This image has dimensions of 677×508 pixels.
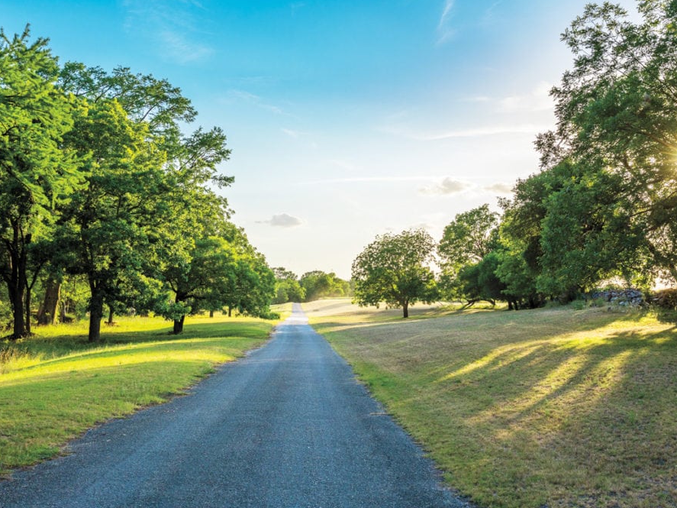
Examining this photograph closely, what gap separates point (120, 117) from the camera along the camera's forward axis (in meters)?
26.3

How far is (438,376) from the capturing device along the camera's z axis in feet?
49.0

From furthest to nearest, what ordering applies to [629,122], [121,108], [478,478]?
[121,108], [629,122], [478,478]

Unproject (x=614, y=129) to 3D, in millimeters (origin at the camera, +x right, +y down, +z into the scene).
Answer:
(7931, -3561, 14037)

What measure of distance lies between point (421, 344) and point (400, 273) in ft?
125

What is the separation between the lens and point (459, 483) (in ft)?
21.0

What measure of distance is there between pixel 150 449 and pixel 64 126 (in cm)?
782

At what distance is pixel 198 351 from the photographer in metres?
22.0

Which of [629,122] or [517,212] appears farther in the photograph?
[517,212]

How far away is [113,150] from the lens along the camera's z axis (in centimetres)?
2630

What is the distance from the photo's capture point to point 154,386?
40.8 ft

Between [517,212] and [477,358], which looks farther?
[517,212]

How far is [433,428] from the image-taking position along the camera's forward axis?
920cm

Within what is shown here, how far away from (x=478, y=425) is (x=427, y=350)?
1174cm

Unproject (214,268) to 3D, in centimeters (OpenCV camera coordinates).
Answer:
(-1023, 125, 3702)

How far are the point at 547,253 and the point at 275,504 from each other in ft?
56.1

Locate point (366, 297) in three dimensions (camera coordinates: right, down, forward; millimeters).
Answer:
(3661, 6040, 62717)

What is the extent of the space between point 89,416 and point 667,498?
9.66 metres

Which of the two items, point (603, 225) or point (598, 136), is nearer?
point (598, 136)

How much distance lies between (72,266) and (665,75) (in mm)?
29168

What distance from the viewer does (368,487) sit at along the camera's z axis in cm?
605

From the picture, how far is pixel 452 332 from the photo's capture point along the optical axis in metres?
27.2

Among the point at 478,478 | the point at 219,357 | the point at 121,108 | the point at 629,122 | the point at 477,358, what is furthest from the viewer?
the point at 121,108
